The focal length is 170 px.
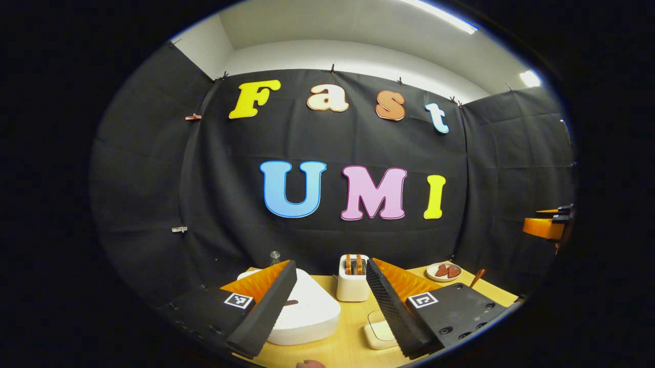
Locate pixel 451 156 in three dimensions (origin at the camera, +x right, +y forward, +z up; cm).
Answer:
(80.6, 83.2, 22.5)

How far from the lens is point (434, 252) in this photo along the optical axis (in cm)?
78.8

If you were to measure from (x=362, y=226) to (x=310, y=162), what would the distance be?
1.464 ft

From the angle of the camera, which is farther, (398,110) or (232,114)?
(398,110)

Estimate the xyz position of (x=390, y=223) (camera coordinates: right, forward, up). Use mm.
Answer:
(327, 792, -221)

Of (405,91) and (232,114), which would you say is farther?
(405,91)

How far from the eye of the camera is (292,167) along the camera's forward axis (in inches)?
30.73

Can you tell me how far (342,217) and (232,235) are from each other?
23.36 inches

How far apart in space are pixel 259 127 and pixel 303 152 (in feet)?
0.974

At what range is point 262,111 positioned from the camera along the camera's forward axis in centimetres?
77.3

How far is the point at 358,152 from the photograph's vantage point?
80.6 cm

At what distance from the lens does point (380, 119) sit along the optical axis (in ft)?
2.714

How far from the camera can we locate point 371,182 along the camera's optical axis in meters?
0.801

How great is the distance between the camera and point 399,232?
78.7 centimetres

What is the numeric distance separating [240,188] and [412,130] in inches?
40.72

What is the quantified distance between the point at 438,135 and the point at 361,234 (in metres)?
0.853

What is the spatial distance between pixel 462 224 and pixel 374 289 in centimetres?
110.0

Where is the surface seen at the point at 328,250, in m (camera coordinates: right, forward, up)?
(0.001, 0.788, -0.378)

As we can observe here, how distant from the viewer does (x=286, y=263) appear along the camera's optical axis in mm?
133

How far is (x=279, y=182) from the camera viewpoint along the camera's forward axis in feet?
2.528
